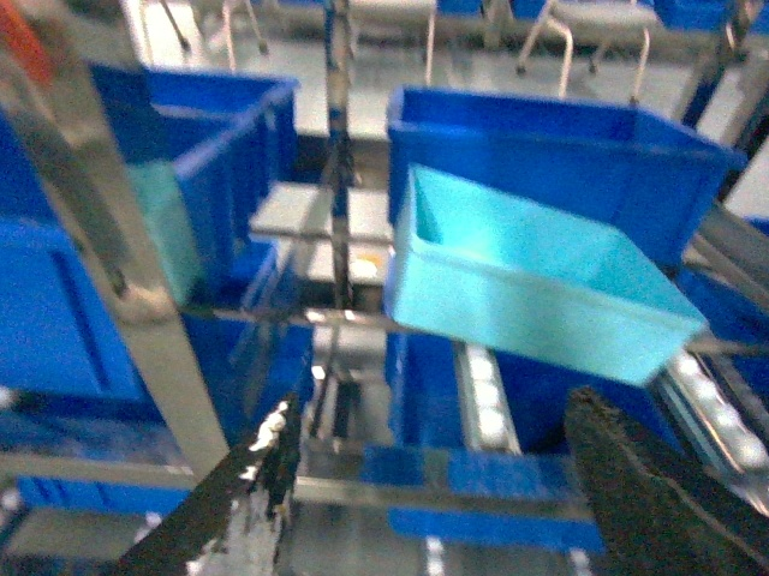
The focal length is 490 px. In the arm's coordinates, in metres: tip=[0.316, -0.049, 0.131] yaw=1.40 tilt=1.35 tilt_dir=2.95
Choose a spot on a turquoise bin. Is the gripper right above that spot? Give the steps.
Turquoise bin: pixel (613, 317)
Going straight down, the gripper lands: below the image
Error right in the image ≈ 0.224 m
Error up in the image ≈ 0.272 m
Image right, in the arm's axes = (cos(yaw), sin(yaw)) = (cos(1.40), sin(1.40)) = (0.170, 0.985)
Image up, in the arm's axes = (-sin(yaw), cos(yaw)) = (-0.985, 0.170)
Move = error right * image right + error up * image up = 0.224 * (0.170, 0.985) + 0.272 * (-0.985, 0.170) = (-0.230, 0.267) m
New position = tip + move = (0.316, -0.049) + (-0.230, 0.267) = (0.086, 0.218) m
Length of the move = sqrt((-0.230)^2 + 0.267^2) = 0.352 m
Lined up (within 0.02 m)? 0.352 >= 0.02, so no
